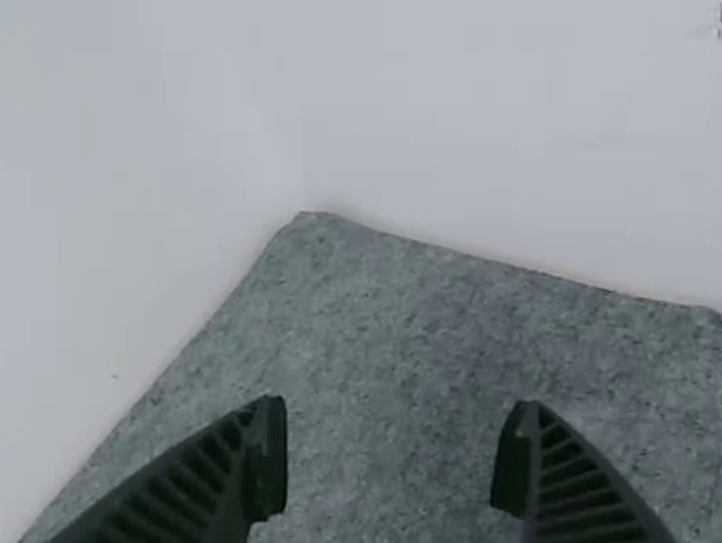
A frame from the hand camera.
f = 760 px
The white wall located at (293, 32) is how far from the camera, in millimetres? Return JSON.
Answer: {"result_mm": 451}
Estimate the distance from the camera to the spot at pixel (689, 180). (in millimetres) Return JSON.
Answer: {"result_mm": 363}
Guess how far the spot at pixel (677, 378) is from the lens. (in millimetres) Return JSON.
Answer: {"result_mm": 392}
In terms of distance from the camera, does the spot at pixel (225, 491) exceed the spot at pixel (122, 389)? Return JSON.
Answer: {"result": false}
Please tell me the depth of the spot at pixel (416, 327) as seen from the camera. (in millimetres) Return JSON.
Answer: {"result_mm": 464}
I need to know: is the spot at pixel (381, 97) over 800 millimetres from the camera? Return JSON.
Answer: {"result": false}
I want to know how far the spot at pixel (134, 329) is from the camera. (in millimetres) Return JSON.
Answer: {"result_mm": 493}
